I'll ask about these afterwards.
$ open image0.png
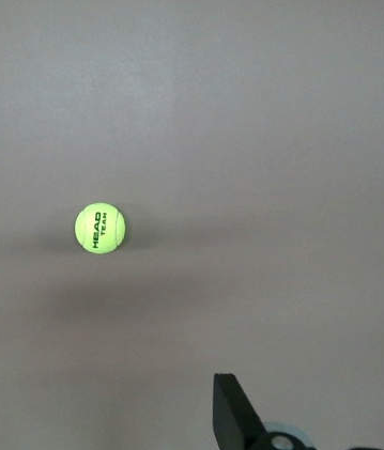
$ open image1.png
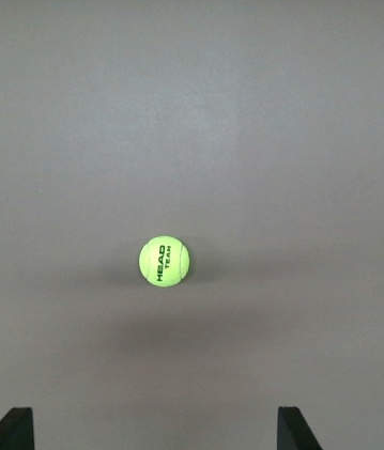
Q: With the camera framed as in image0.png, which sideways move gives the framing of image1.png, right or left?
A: left
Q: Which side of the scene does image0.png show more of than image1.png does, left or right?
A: right
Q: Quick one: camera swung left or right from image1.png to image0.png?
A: right
